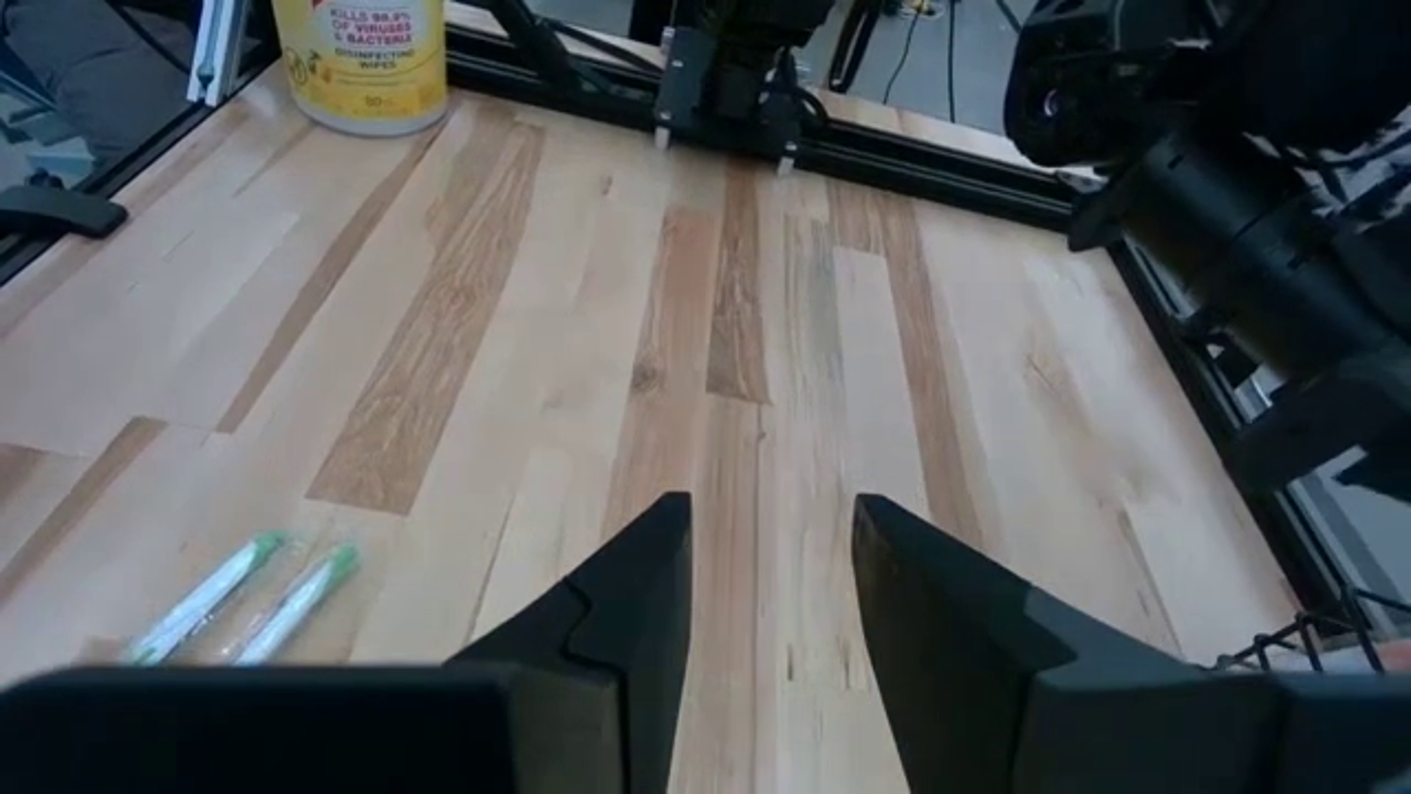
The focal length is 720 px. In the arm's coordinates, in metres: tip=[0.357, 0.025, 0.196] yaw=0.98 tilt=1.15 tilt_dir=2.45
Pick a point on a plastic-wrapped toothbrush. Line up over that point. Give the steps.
Plastic-wrapped toothbrush: at (155, 647)
Going straight down, the gripper lands: below the image
Error right in the image ≈ -0.176 m
Error up in the image ≈ 0.056 m
Image right, in the arm's axes = (cos(yaw), sin(yaw)) = (cos(0.98), sin(0.98)) = (0.557, 0.830)
Image up, in the arm's axes = (-sin(yaw), cos(yaw)) = (-0.830, 0.557)
Move = error right · image right + error up · image up = -0.176 · (0.557, 0.830) + 0.056 · (-0.830, 0.557) = (-0.145, -0.115) m
New position = tip + move = (0.357, 0.025) + (-0.145, -0.115) = (0.212, -0.090) m
Distance to move = √((-0.145)² + (-0.115)²) = 0.185 m
Already lined up (within 0.02 m)? 0.185 ≥ 0.02, so no
